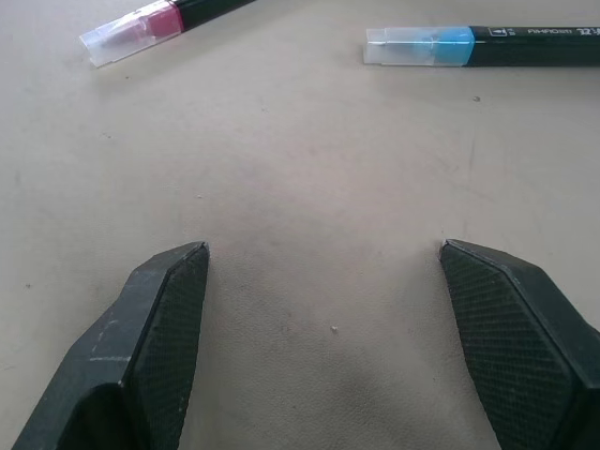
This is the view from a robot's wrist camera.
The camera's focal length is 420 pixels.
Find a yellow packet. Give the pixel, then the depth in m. I can't find the yellow packet in this picture.
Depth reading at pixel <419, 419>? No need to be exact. 0.09m
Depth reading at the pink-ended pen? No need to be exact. 0.15m
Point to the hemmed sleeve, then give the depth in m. I don't see a hemmed sleeve.
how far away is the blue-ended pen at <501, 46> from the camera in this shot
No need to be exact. 0.13m
